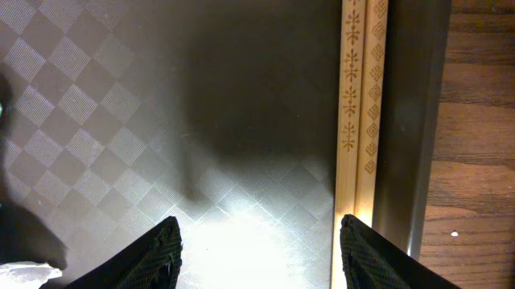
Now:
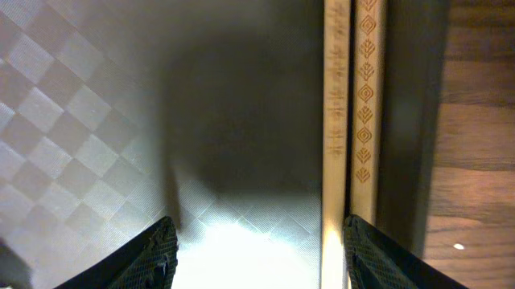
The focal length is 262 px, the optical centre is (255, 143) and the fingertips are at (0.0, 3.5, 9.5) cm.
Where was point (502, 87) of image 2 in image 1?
[497, 87]
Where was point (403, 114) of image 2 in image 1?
[405, 113]
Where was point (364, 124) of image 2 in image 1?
[373, 121]
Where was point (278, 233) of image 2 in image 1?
[289, 219]
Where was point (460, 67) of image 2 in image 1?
[459, 69]
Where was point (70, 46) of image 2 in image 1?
[105, 47]
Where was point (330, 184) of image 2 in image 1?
[342, 175]
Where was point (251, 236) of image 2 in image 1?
[263, 221]
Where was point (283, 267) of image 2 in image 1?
[293, 251]
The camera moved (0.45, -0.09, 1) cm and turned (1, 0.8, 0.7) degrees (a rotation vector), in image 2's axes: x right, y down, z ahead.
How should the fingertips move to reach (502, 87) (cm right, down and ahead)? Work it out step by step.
In image 1: (497, 87)
Lens distortion: small
Corrected for the turn = (497, 87) rotated by (-1, -0.8, -0.7) degrees = (489, 90)
Parallax in x = 489 - 502 = -13 px
Pixels from centre = 489 - 255 = 234 px
Depth = (focal length * move right - pixels from centre * move ahead) / parallax = (262 * 0.45 - 234 * 1) / (-13) = (117.9 - 234) / (-13) = -116.1 / (-13) = 8.9 cm
Right of the camera = (x - centre x) * depth / focal length = (502 - 255) * 8.9 / 262 = 8.4 cm
Down from the camera = (y - centre y) * depth / focal length = (87 - 143) * 8.9 / 262 = -1.9 cm
Offset = (right, down, depth) - fingertips = (8.4, -1.9, 8.9) - (0.0, 3.5, 9.5) = (8.4, -5.4, -0.6) cm
Between the fingers? no
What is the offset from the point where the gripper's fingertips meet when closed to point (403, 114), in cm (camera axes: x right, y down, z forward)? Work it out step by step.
In image 1: (405, 113)
Lens distortion: small
Corrected for the turn = (405, 113) rotated by (-1, -0.8, -0.7) degrees = (400, 116)
Parallax in x = 400 - 403 = -3 px, too small to triangulate
Depth ≈ 9.4 cm
Right of the camera = (x - centre x) * depth / focal length = (403 - 255) * 9.4 / 262 = 5.3 cm
Down from the camera = (y - centre y) * depth / focal length = (114 - 143) * 9.4 / 262 = -1.0 cm
Offset = (right, down, depth) - fingertips = (5.3, -1.0, 9.4) - (0.0, 3.5, 9.5) = (5.3, -4.5, -0.1) cm
Between the fingers? no
